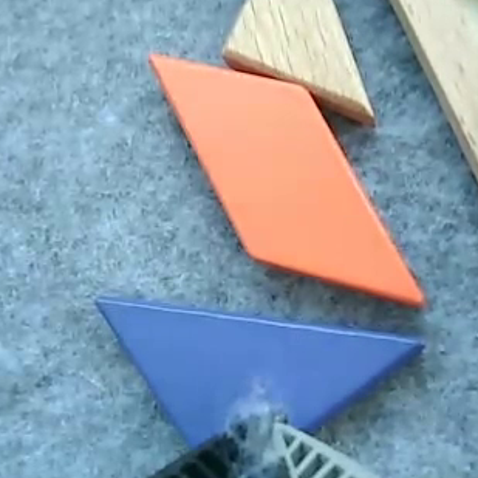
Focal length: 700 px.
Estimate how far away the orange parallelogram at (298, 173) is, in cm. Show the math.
Real size: about 2.5 cm
Edge pixels: (227, 214), (340, 150)
Size in the image = sqrt((340 - 227)^2 + (214 - 150)^2) = 130 px
Depth = focal length * real size / size in the image = 700 * 2.5 / 130 = 13.5 cm
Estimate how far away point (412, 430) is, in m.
0.14
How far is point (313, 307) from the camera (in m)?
0.14
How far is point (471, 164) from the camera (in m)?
0.13
